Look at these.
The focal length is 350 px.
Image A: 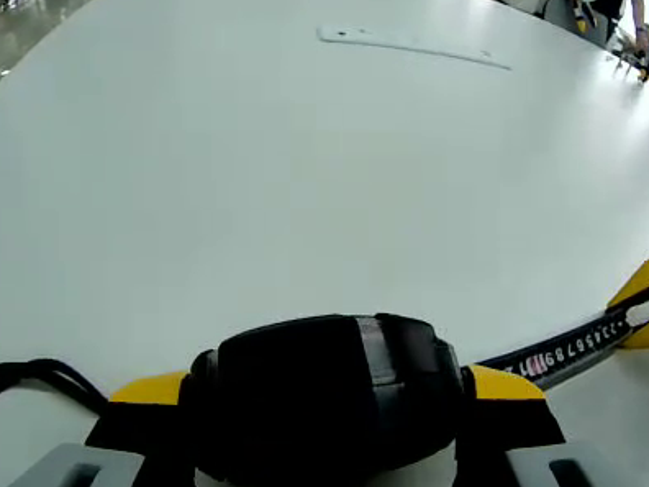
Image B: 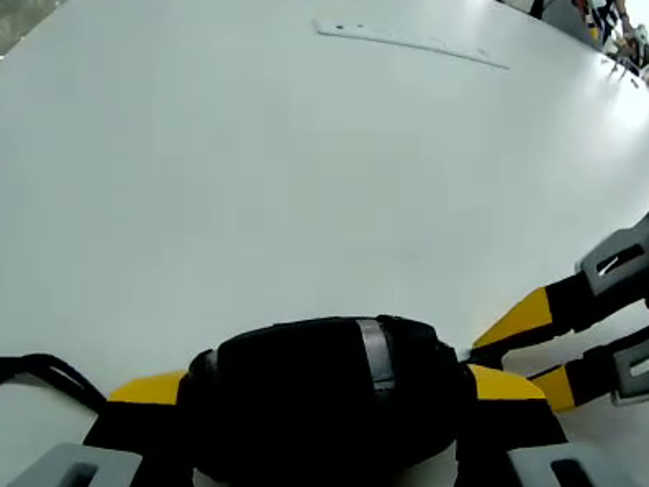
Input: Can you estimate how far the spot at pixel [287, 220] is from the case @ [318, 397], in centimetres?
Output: The straight-line distance between the case @ [318, 397] and the spot at pixel [287, 220] is 14.5 cm.
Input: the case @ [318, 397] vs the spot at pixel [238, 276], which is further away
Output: Ranking the case @ [318, 397] and the spot at pixel [238, 276] by depth, the farther comes out as the spot at pixel [238, 276].
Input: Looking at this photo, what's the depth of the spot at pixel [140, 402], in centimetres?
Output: The distance between the lens and the spot at pixel [140, 402] is 8.1 cm.
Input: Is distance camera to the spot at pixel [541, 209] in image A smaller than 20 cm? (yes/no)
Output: No
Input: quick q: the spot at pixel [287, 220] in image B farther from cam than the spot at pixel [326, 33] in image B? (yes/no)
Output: No
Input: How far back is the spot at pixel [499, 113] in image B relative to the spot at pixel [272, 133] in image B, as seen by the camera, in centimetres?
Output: The additional distance from the camera to the spot at pixel [499, 113] in image B, beyond the spot at pixel [272, 133] in image B, is 9.0 cm.
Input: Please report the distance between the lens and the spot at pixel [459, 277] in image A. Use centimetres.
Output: Measured from the camera, the spot at pixel [459, 277] in image A is 20.3 cm away.
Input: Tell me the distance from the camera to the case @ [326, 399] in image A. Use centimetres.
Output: From where the picture was taken, the case @ [326, 399] in image A is about 7.4 cm away.
